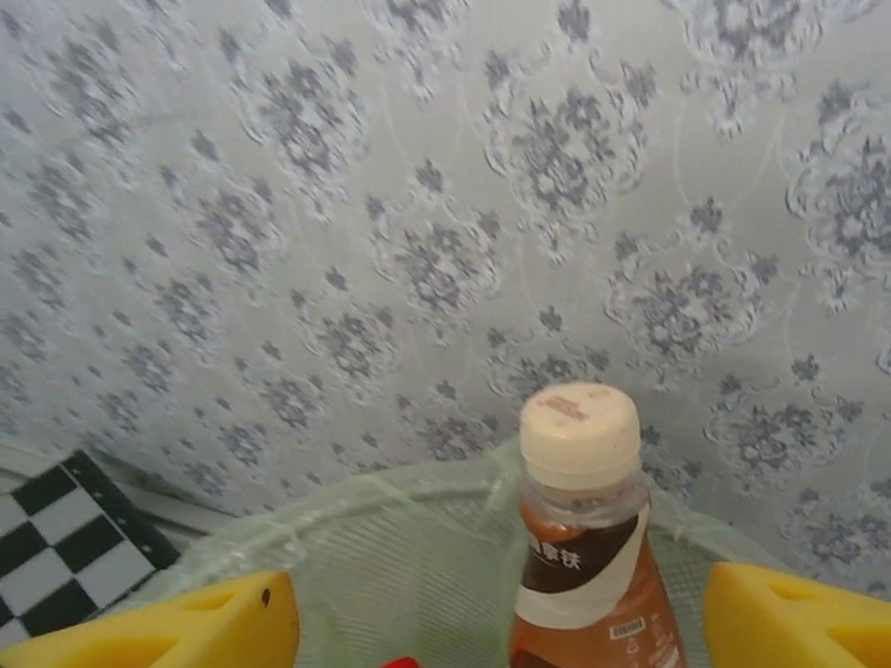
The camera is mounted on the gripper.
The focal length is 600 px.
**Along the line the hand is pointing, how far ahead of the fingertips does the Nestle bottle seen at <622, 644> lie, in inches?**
Still 2.0 in.

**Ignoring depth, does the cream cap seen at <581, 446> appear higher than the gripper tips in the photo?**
Yes.

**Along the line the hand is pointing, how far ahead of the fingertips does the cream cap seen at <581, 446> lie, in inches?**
Still 2.4 in.

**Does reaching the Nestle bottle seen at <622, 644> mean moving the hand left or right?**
My answer: right.

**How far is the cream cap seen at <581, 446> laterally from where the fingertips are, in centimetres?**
2.2 cm right.

